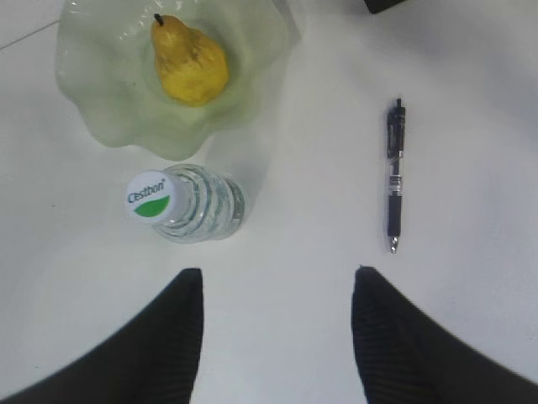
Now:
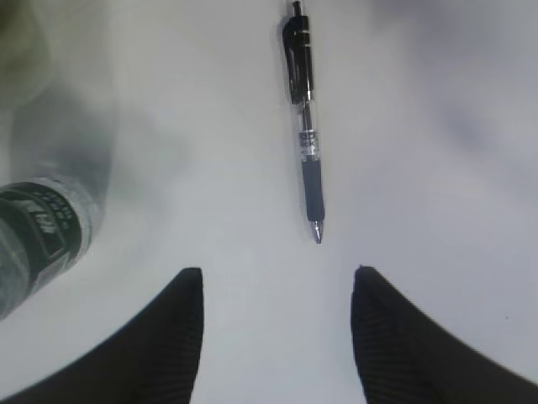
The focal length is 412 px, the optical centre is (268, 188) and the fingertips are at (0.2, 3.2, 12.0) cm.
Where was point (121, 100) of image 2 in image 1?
[279, 145]
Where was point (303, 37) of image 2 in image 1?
[400, 119]
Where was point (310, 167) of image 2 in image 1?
[394, 200]
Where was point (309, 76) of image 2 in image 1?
[402, 142]
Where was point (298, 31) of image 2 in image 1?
[397, 115]
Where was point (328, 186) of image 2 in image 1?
[404, 215]
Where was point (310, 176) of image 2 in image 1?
[393, 205]
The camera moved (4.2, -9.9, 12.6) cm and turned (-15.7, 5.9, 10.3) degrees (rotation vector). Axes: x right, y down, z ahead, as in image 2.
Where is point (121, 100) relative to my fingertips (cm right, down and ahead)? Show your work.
In image 1: (279, 145)
Lens distortion: small
With the camera's turn undone = (279, 145) rotated by (15.7, -5.9, -10.3) degrees = (217, 27)
Disparity in x = 217 - 121 = 96 px
Pixels from centre = 217 - 268 = -51 px
Depth = (focal length * move right - pixels from centre * move ahead) / disparity = (412 * 4.2 - (-51) * 12.6) / 96 = (1730.4 - (-642.6)) / 96 = 2373 / 96 = 24.7 cm
Right of the camera = (x - centre x) * depth / focal length = (121 - 268) * 24.7 / 412 = -8.8 cm
Down from the camera = (y - centre y) * depth / focal length = (100 - 188) * 24.7 / 412 = -5.3 cm
From the fingertips = (right, down, depth) - fingertips = (-8.8, -5.3, 24.7) - (0.2, 3.2, 12.0) = (-9.0, -8.5, 12.7) cm
Between the fingers? no
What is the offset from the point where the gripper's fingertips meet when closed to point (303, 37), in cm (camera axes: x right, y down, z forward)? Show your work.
In image 1: (400, 119)
Lens distortion: small
With the camera's turn undone = (400, 119) rotated by (15.7, -5.9, -10.3) degrees = (339, -23)
Disparity in y = -23 - 37 = -60 px
Pixels from centre = -23 - 188 = -211 px
Depth = (focal length * move down - pixels from centre * move ahead) / disparity = (412 * (-9.9) - (-211) * 12.6) / (-60) = (-4078.8 - (-2658.6)) / (-60) = -1420.2 / (-60) = 23.7 cm
Right of the camera = (x - centre x) * depth / focal length = (303 - 268) * 23.7 / 412 = 2.0 cm
Down from the camera = (y - centre y) * depth / focal length = (37 - 188) * 23.7 / 412 = -8.7 cm
From the fingertips = (right, down, depth) - fingertips = (2.0, -8.7, 23.7) - (0.2, 3.2, 12.0) = (1.8, -11.9, 11.7) cm
Between the fingers? no
